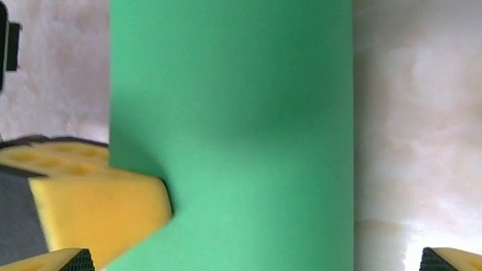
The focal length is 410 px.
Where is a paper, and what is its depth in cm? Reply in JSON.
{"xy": [234, 121], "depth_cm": 11.9}
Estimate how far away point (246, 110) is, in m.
0.118
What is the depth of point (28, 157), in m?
0.142
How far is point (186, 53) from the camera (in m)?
0.120
